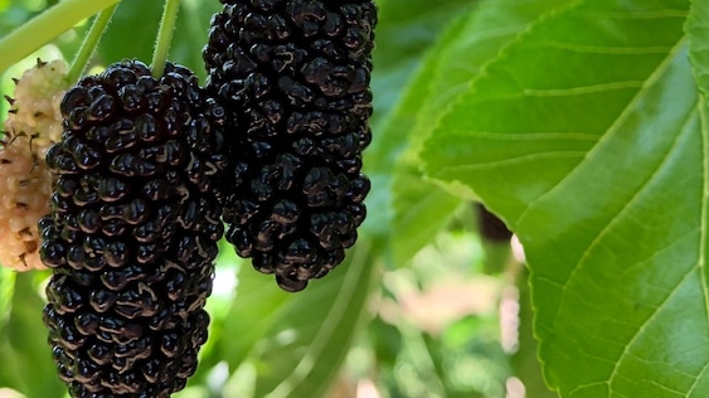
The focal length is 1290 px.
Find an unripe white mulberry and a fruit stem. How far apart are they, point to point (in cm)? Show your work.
Unripe white mulberry: at (22, 169), depth ≈ 11.0 cm
Fruit stem: at (168, 20), depth ≈ 10.1 cm
Offset in the image plane ≈ 1.8 cm
Depth offset = 11.0 - 10.1 = 0.9 cm
Total distance = √(offset in the image plane² + depth offset²) = √(1.8² + 0.9²) = 2.0 cm
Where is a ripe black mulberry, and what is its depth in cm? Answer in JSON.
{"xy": [294, 91], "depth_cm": 10.5}
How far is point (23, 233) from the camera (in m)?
0.109
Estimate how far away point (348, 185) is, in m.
0.107
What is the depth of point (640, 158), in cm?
12.5
